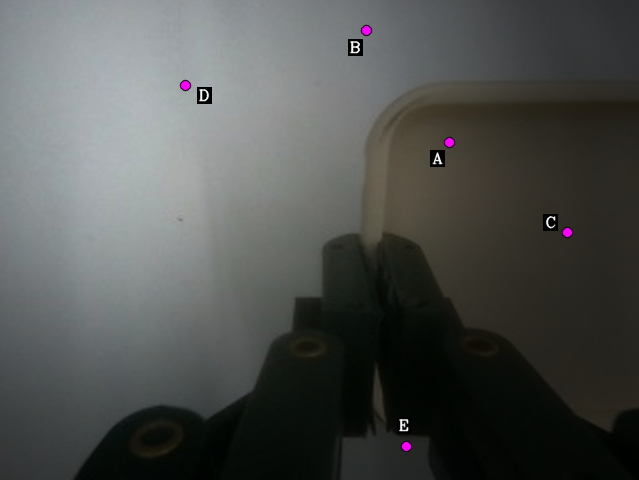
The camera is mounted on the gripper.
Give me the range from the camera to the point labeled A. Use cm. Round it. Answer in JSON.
{"answer_cm": 12}

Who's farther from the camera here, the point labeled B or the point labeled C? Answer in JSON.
{"answer": "point labeled B"}

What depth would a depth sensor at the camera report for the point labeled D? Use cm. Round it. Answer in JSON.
{"answer_cm": 18}

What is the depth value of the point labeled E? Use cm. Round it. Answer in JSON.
{"answer_cm": 15}

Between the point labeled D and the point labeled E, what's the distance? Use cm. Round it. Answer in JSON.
{"answer_cm": 15}

